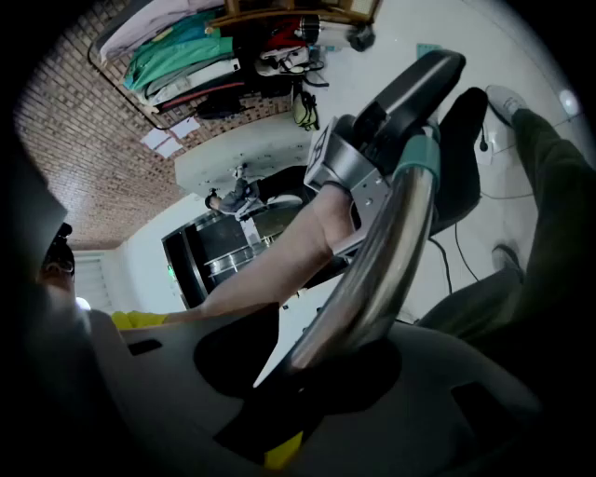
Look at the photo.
1. farther from camera: the point at (232, 232) than the point at (223, 131)? Format: JSON
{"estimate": true}
2. Could you estimate how far the point at (205, 232) is from the camera (m)? Format: JSON
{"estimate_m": 2.56}
3. What distance separates the point at (223, 131) from the point at (227, 136) (m)? Format: JSON
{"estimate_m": 0.10}
4. What distance is the point at (227, 136) from the camera at (m)? Format: JSON
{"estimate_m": 1.47}
5. Estimate the camera's range to the point at (285, 140). (Unit: m) Format: JSON
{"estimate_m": 1.62}
6. How far is it from the point at (232, 232) over to the point at (178, 170) (m)? Format: JSON
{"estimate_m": 1.46}
